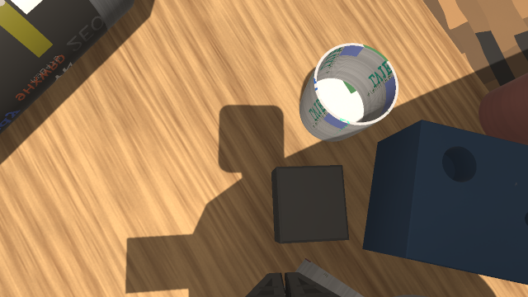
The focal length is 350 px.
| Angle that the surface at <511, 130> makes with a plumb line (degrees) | 0 |
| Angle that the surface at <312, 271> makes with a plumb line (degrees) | 16 |
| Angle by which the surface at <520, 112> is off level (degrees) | 90 |
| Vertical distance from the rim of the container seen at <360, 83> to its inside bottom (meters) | 0.032 |
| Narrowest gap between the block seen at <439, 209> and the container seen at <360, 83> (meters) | 0.011 |
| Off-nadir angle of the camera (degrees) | 13 |
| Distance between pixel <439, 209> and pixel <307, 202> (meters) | 0.051 |
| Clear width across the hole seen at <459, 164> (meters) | 0.014 |
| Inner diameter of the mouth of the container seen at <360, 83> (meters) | 0.034 |
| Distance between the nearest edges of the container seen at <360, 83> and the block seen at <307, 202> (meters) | 0.014 |
